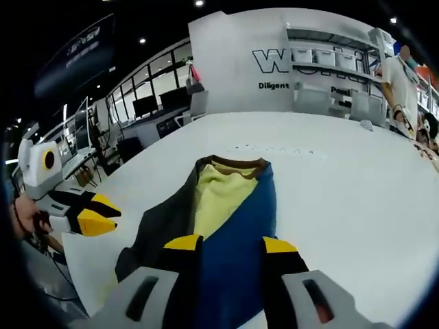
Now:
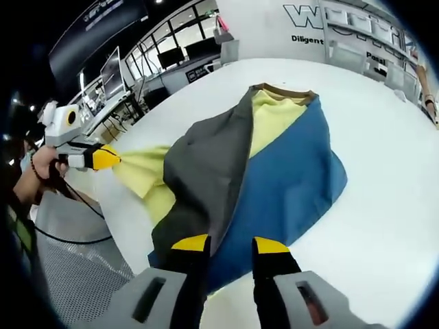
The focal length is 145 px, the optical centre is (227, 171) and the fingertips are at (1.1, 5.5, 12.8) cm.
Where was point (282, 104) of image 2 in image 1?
[230, 180]
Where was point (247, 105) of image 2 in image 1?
[187, 191]
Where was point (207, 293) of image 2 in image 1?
out of view
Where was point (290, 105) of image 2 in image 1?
[238, 180]
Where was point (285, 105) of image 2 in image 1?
[233, 181]
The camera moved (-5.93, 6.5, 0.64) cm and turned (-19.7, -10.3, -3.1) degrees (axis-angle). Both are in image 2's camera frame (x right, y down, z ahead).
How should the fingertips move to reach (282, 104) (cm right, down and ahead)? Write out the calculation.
Match in image 1: (230, 180)
Lens distortion: too large to triangulate
Estimated depth: about 27.2 cm
Right of the camera: about 11.7 cm
Down from the camera: about -14.5 cm
From the fingertips = (right, down, depth) - fingertips = (11.7, -14.5, 27.2) - (1.1, 5.5, 12.8) = (10.6, -20.0, 14.4) cm
Between the fingers? no
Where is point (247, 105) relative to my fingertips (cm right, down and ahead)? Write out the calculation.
Match in image 1: (187, 191)
Lens distortion: too large to triangulate
Estimated depth: about 28.0 cm
Right of the camera: about 4.1 cm
Down from the camera: about -14.0 cm
From the fingertips = (right, down, depth) - fingertips = (4.1, -14.0, 28.0) - (1.1, 5.5, 12.8) = (3.0, -19.5, 15.2) cm
Between the fingers? no
